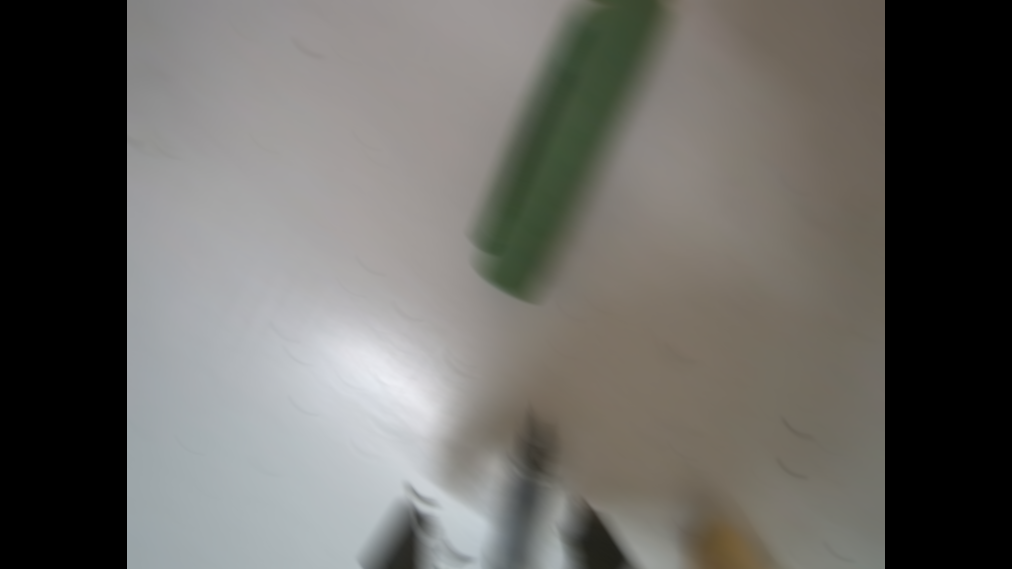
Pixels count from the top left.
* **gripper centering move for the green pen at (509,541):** right: 0.4 cm, then down: 1.3 cm
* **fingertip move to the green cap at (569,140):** right: 1.5 cm, then up: 8.2 cm, then forward: 2.0 cm
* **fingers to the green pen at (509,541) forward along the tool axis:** 0.5 cm
